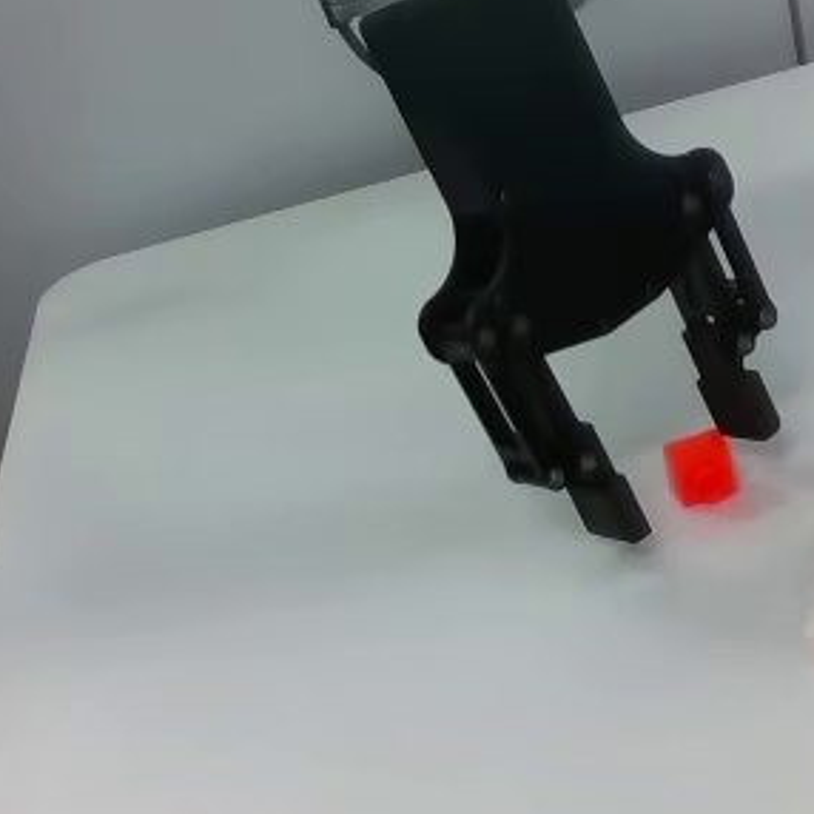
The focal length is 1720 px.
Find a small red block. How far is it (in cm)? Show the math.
Pixel: (704, 468)
Edge pixels: (693, 433), (708, 508)
Apparent size = √((708 - 693)² + (508 - 433)²) = 76 px
Physical size ≈ 2.0 cm
Depth = focal length · physical size / apparent size = 1720 · 2.0 / 76 = 45.3 cm
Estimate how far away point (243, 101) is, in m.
0.739
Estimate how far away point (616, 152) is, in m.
0.398
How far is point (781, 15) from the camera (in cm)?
73.5
